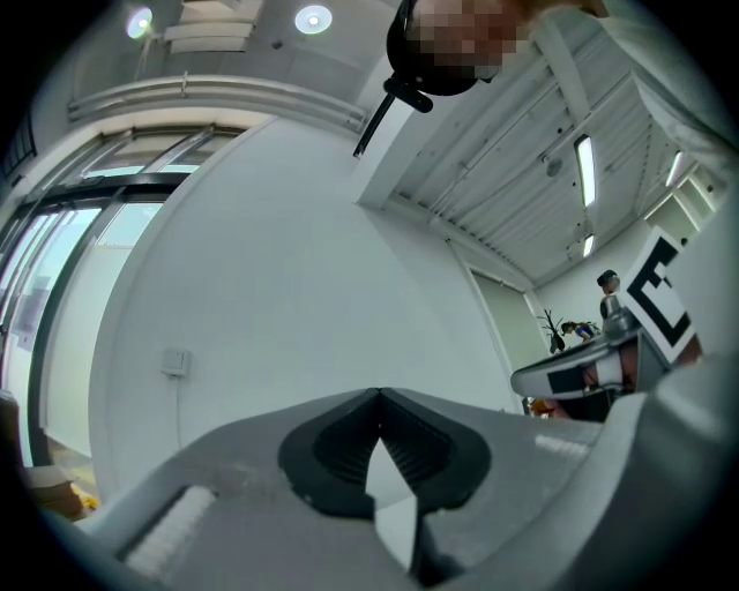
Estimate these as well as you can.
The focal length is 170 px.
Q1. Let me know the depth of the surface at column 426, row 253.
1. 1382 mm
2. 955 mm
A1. 1. 1382 mm

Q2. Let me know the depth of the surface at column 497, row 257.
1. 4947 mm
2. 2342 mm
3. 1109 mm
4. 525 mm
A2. 2. 2342 mm

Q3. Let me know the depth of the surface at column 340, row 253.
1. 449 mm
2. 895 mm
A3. 2. 895 mm

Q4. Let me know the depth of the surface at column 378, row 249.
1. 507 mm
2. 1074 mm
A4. 2. 1074 mm

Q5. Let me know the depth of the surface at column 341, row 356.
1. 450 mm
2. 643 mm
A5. 2. 643 mm

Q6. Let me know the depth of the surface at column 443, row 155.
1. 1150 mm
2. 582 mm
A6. 1. 1150 mm

